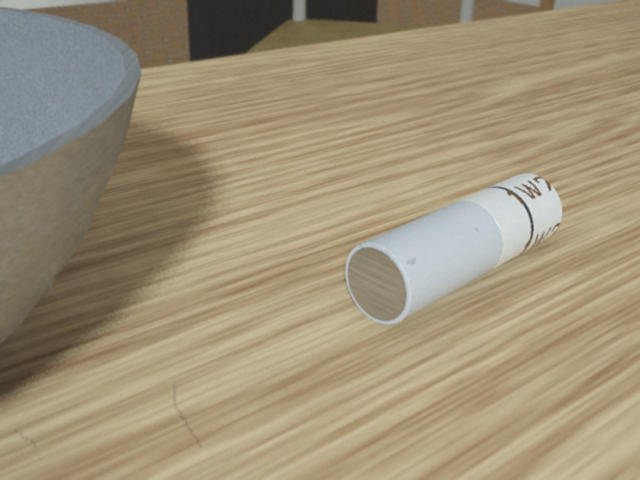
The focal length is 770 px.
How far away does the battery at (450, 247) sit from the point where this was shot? 18.9cm.
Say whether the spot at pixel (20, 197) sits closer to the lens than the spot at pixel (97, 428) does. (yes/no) Yes.
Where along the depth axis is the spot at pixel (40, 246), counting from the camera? 11.6cm.
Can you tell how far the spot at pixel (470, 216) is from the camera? 19.9cm.
